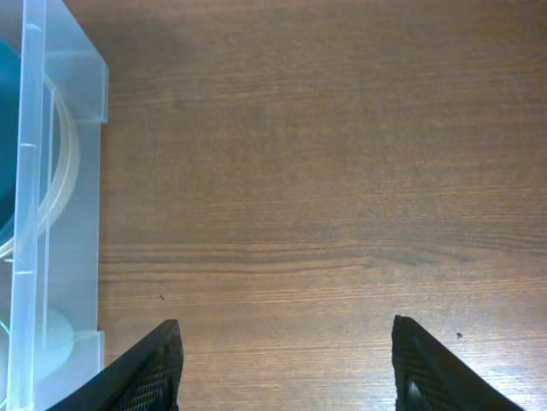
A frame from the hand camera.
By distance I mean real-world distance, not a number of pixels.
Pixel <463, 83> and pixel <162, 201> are 32.5 cm apart.
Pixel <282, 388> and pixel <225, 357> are 5.9 cm apart.
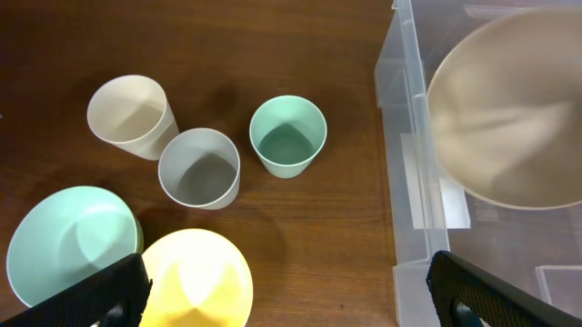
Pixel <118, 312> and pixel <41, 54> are 48.6 cm apart.
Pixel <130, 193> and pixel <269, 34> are 29.0 cm apart.
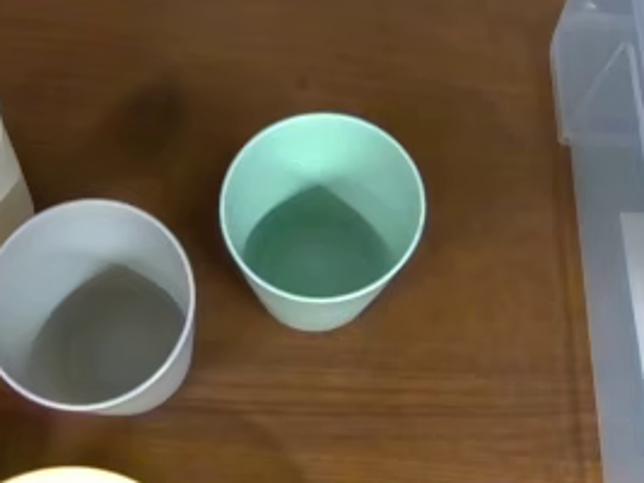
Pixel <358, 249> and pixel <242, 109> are 9.7 cm apart.
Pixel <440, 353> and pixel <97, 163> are 19.3 cm apart.
